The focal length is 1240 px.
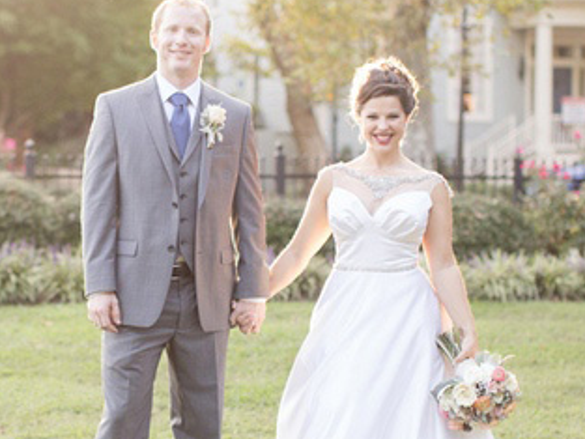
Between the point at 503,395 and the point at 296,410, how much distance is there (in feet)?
2.67

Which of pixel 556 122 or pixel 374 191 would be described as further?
pixel 556 122

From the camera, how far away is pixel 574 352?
10009 millimetres

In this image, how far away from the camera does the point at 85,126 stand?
32.2 meters

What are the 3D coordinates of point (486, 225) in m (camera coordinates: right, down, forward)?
(2.10, 0.06, 13.80)

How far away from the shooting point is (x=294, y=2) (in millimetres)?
16864

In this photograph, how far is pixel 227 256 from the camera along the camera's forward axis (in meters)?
4.81

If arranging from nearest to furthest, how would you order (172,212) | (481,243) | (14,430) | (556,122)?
1. (172,212)
2. (14,430)
3. (481,243)
4. (556,122)

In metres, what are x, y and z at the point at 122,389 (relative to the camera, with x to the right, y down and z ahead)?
(-0.64, 0.64, 4.64)

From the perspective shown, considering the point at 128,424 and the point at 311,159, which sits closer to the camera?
the point at 128,424

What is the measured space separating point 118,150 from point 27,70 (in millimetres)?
24897

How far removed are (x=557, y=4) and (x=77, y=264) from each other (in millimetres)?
19336

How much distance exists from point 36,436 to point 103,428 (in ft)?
8.22

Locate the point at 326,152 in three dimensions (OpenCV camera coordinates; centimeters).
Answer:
(60, -122, 2276)

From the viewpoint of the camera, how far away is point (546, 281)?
13.1 m

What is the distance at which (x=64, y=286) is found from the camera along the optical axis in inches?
477

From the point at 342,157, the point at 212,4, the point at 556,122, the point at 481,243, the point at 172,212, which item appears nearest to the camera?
the point at 172,212

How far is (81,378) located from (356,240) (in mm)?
4173

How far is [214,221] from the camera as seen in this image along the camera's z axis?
4.72m

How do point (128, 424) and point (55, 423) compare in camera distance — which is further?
point (55, 423)

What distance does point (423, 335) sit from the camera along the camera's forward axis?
16.3 ft

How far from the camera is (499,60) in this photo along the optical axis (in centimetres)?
3105

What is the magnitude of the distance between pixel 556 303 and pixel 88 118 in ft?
68.7
